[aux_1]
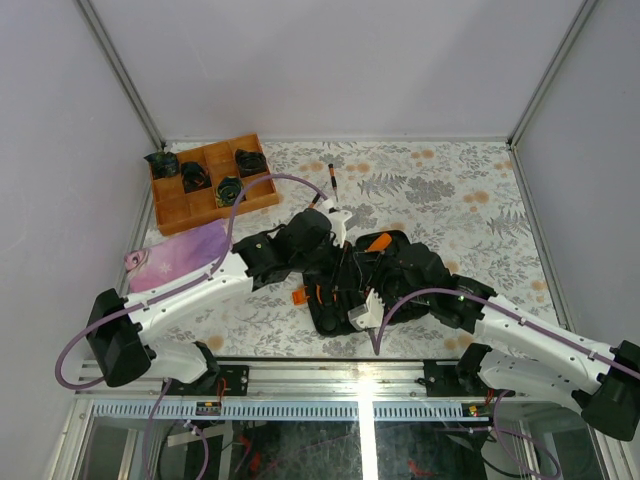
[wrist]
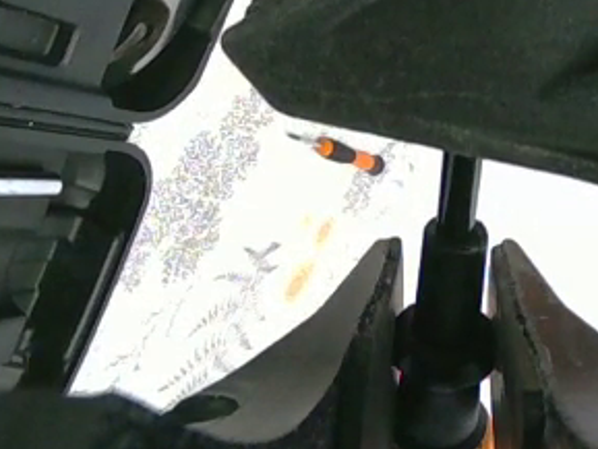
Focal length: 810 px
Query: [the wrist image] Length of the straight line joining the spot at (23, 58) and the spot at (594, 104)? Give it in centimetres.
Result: Best guess: 22.5 centimeters.
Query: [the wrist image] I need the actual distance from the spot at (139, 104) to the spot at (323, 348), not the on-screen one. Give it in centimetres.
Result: Just about 24.5 centimeters.
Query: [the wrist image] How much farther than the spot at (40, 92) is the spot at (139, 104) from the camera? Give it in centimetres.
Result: 4.7 centimeters more distance.
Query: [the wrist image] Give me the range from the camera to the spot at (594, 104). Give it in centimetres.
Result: Close to 8.6 centimeters.
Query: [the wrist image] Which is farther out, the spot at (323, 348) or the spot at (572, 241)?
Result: The spot at (572, 241) is more distant.
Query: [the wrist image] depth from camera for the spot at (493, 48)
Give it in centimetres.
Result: I'd estimate 8.4 centimeters.
